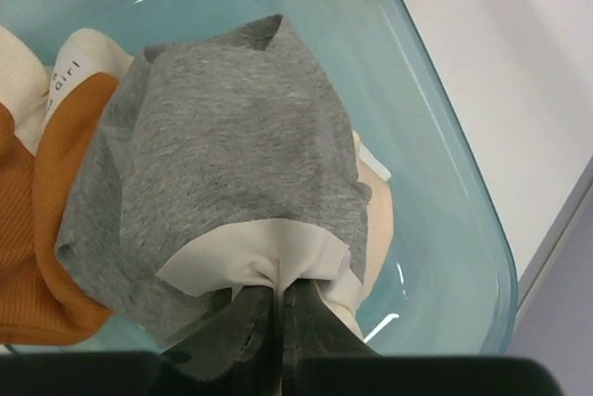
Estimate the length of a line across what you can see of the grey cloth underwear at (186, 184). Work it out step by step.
Real size: about 11.0 cm
Edges: (69, 196), (355, 167)
Size in pixels = sqrt((355 - 69)^2 + (196 - 167)^2) = 287 px
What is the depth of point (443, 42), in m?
0.38
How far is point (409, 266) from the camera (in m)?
0.37
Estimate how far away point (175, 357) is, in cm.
7.2
